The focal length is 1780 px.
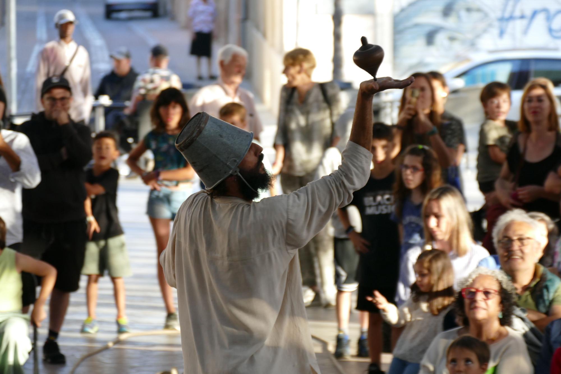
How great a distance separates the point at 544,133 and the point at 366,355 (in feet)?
6.41

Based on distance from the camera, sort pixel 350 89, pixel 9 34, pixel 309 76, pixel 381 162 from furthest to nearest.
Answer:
1. pixel 9 34
2. pixel 350 89
3. pixel 309 76
4. pixel 381 162

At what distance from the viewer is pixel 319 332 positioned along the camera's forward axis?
43.4 ft

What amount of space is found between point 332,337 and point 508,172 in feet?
6.28

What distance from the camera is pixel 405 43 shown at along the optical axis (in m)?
32.5

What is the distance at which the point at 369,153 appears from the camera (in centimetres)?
605

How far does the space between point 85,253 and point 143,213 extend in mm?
8604

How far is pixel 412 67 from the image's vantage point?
107 feet

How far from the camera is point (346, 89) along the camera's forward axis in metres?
19.3

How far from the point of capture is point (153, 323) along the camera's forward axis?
44.9 ft

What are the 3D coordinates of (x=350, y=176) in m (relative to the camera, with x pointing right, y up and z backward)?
(0.24, 0.04, -6.01)

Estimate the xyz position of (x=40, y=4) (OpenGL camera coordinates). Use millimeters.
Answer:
(-10050, 7650, -74377)

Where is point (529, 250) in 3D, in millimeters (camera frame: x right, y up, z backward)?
(1320, -337, -9415)

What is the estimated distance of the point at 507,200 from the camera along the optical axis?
1177 cm

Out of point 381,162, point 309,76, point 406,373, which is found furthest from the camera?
point 309,76

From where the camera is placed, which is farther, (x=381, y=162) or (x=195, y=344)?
(x=381, y=162)

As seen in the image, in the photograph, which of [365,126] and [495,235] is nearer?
[365,126]

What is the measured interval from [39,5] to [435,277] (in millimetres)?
64987

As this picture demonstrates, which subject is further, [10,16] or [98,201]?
[10,16]

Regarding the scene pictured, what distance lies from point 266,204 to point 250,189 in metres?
0.18

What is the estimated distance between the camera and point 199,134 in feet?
20.4

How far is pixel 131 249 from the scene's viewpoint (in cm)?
1804

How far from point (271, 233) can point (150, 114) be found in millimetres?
7619
